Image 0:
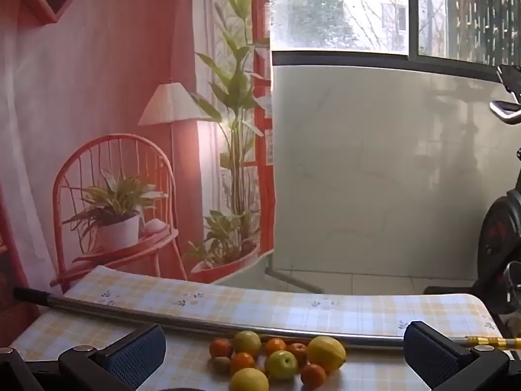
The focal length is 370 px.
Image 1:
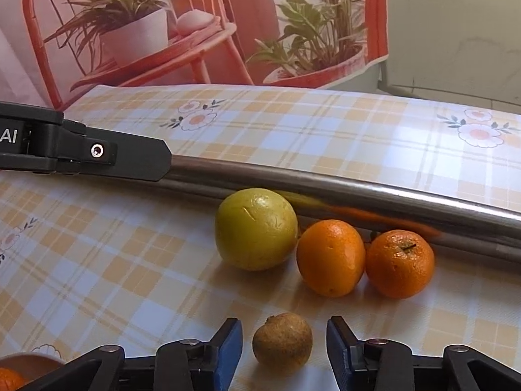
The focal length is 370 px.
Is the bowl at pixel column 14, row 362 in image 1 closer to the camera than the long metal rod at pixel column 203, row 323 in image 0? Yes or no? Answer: Yes.
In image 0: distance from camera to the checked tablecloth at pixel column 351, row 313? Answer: Approximately 0.708 m.
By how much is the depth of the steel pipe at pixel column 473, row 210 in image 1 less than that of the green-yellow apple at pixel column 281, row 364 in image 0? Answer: 0.350 m.
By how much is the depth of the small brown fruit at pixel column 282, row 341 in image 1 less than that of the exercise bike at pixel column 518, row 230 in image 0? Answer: 0.971 m.
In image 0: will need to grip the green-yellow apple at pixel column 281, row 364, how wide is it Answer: Approximately 0.050 m.
